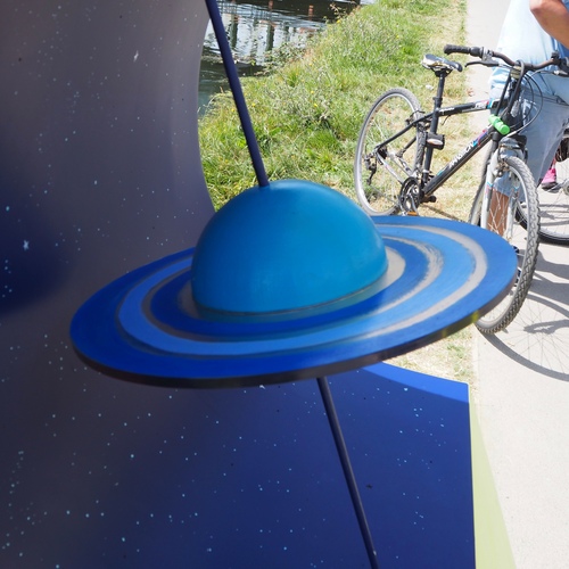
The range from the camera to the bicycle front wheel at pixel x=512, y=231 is 4.7 metres.
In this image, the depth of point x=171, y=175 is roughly 3.0 metres.
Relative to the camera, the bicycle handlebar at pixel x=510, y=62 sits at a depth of 4.6 metres.
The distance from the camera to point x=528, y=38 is 4.7 metres.
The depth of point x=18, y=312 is 2.7 metres.
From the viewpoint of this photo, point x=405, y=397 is 3.2 metres away.
